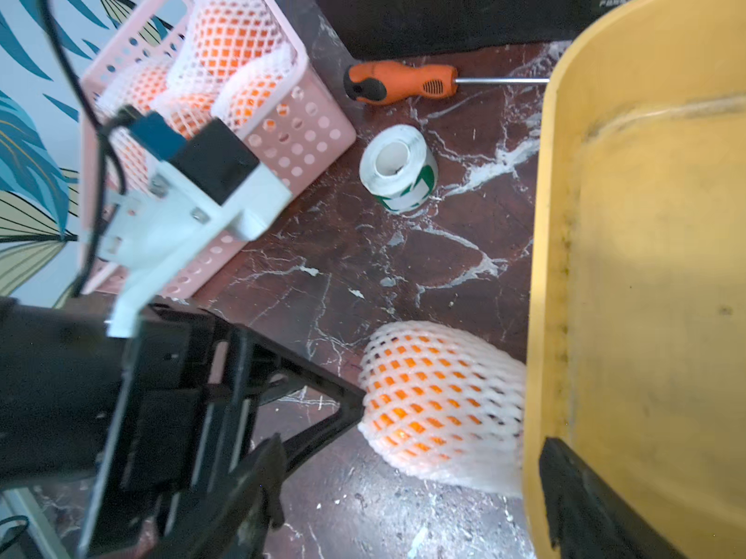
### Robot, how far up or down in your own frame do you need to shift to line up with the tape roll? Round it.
The tape roll is 5 cm up.

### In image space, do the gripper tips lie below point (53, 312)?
Yes.

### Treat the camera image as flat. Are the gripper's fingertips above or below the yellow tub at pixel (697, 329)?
The gripper's fingertips appear below the yellow tub at pixel (697, 329) in the camera image.

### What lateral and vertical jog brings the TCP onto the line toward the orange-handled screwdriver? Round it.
2 cm to the left and 10 cm up, roughly.

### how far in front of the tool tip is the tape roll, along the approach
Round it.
17 cm from the fingertips.

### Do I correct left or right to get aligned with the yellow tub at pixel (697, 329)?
The answer is right.

